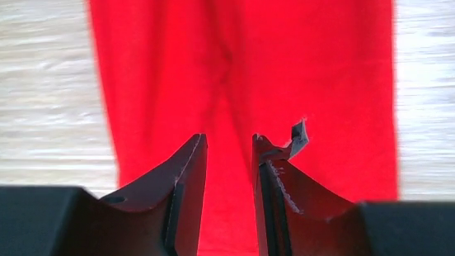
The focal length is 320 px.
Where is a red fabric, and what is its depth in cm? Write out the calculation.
Location: (242, 19)
Opposite edges: (103, 89), (393, 82)
Size in the image = √((393 − 103)² + (89 − 82)²) = 290 px
Physical size ≈ 22.9 cm
Depth = focal length × physical size ÷ size in the image = 320 × 22.9 ÷ 290 = 25.3 cm
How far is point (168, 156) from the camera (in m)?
0.280
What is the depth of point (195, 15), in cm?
24.3
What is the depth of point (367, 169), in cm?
24.8
